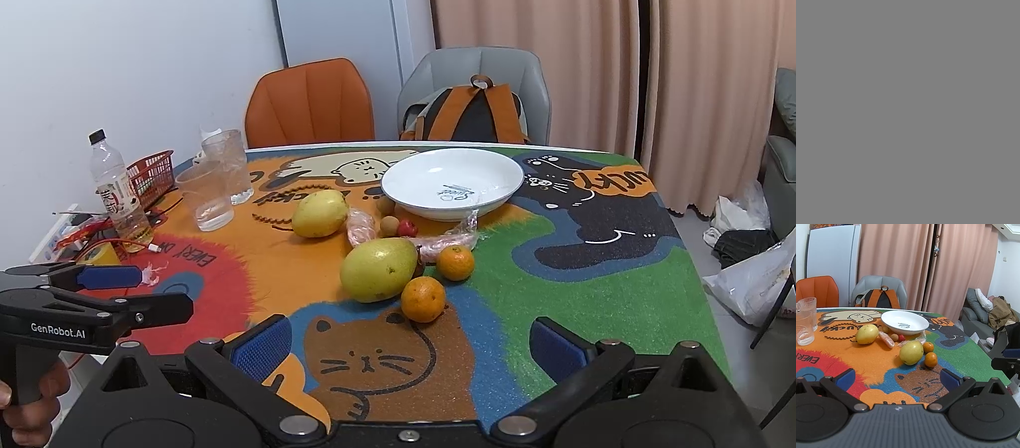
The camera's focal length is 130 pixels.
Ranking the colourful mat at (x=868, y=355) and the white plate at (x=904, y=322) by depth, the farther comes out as the white plate.
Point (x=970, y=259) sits 172.0 centimetres from the camera.
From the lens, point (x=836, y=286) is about 98.5 centimetres away.
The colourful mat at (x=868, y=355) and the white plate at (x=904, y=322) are 27.6 centimetres apart.
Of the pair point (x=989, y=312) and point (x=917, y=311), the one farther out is point (x=989, y=312).
